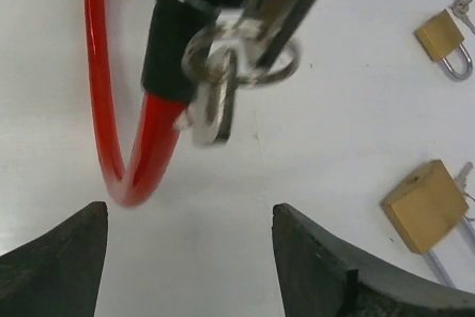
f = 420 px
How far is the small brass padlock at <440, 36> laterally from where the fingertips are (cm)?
20 cm to the right or so.

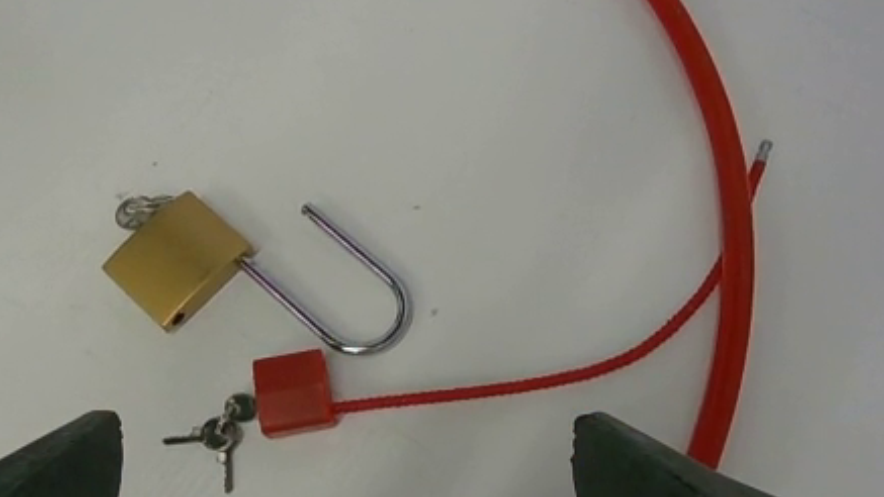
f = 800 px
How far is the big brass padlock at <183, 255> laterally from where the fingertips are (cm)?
8 cm to the left or so.

